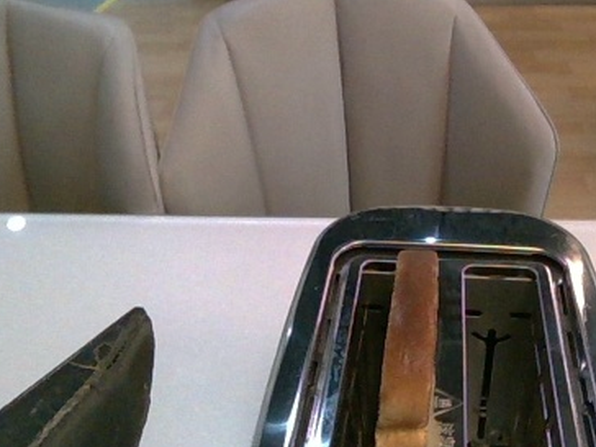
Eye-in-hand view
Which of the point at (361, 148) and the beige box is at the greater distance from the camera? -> not visible
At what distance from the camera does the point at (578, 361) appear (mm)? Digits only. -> 282
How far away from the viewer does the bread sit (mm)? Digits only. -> 244
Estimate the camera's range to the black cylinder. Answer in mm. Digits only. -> not found
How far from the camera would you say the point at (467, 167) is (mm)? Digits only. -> 860
